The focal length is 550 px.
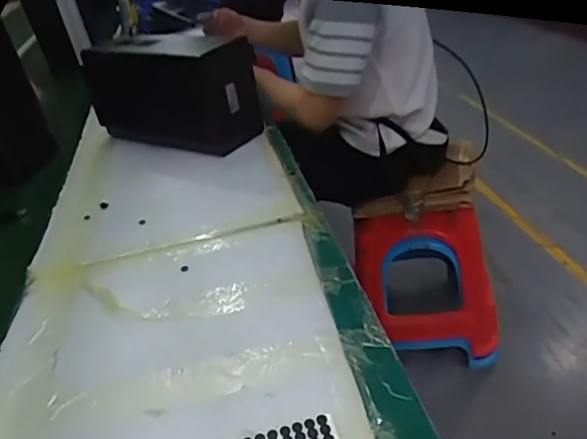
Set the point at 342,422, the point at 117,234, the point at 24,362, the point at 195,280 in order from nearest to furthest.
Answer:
1. the point at 342,422
2. the point at 24,362
3. the point at 195,280
4. the point at 117,234

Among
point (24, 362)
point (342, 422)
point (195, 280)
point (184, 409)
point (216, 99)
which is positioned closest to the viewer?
point (342, 422)

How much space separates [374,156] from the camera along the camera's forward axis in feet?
4.00

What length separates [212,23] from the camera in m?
1.26

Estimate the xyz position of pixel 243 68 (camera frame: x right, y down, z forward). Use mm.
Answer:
(-95, -287, 1034)

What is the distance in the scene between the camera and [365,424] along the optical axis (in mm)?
483

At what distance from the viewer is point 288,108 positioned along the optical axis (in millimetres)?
1159

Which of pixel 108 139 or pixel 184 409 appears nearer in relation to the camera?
pixel 184 409

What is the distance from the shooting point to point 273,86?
43.32 inches

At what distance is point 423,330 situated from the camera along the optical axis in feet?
4.52

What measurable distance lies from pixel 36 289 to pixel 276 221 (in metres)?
0.34

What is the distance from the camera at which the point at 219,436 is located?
49.9 cm

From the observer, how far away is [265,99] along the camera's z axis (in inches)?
44.90

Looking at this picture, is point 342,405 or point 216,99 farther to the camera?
point 216,99

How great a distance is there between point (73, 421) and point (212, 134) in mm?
604

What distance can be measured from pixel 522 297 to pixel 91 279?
114.7cm

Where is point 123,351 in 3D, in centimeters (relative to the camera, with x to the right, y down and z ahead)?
(-18.8, 14.6, 60.5)

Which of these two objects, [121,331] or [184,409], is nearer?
[184,409]

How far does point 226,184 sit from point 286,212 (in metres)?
0.12

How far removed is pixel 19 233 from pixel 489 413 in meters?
1.10

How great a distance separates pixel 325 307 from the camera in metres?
0.63

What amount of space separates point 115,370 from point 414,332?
949 mm

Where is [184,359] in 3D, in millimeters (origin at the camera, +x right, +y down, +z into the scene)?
(-115, 148, 578)
